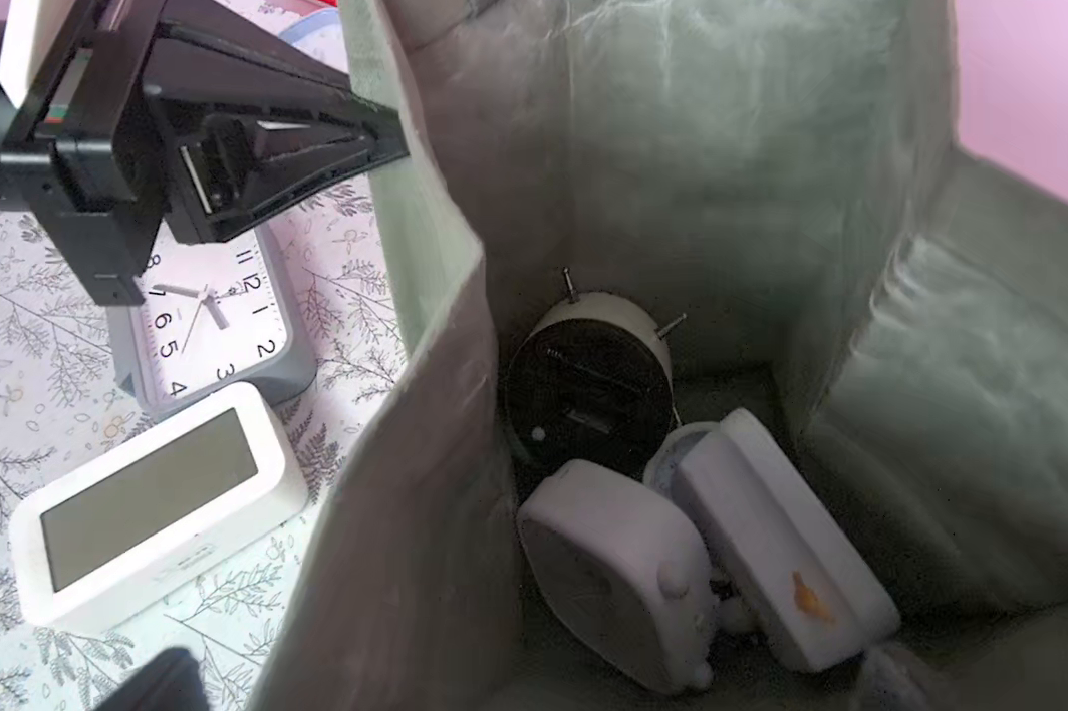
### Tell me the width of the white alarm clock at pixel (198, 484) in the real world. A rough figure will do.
Roughly 8cm.

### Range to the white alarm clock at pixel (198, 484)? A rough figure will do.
Roughly 37cm.

